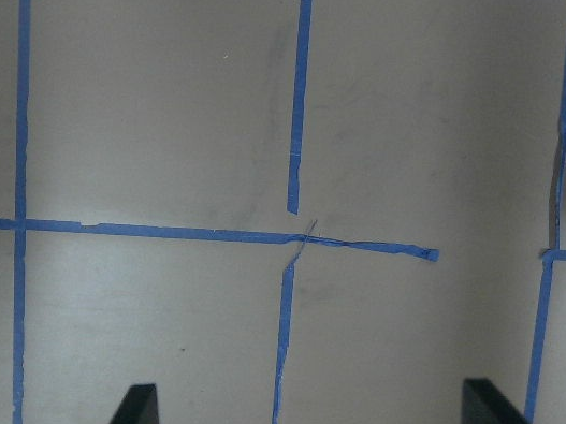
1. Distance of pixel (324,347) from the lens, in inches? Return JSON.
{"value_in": 18.2}
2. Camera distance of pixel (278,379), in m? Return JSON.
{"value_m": 0.465}
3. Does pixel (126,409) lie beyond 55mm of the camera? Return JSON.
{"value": true}
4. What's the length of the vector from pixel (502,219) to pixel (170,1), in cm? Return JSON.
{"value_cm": 35.1}
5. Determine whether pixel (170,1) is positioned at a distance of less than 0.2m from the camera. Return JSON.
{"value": false}
